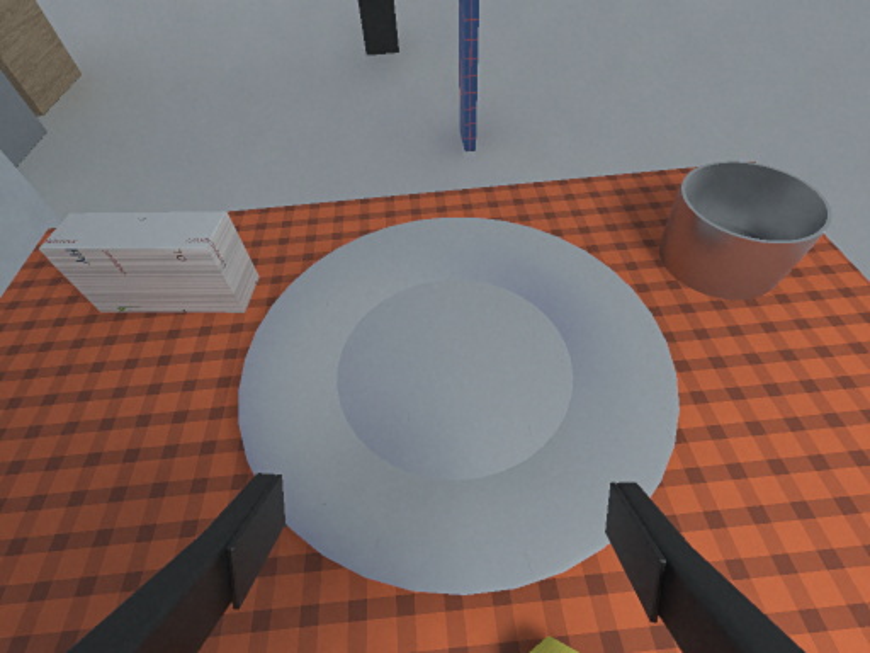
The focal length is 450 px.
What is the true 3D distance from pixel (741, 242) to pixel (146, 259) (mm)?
~343 millimetres.
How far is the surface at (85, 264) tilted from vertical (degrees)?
~0 deg.
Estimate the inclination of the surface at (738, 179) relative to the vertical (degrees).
~1 deg.
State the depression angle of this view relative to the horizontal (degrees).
~52 deg.
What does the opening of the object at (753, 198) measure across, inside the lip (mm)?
~77 millimetres.
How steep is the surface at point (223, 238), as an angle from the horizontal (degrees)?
~89 deg.
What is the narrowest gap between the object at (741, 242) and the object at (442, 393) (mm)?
~44 millimetres.
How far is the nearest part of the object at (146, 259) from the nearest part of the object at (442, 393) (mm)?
~27 millimetres.
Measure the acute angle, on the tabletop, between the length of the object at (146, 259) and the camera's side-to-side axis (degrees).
~3 deg.
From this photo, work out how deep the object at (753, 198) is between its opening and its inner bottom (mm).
~46 millimetres.
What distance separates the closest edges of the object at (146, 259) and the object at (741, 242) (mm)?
~280 millimetres.
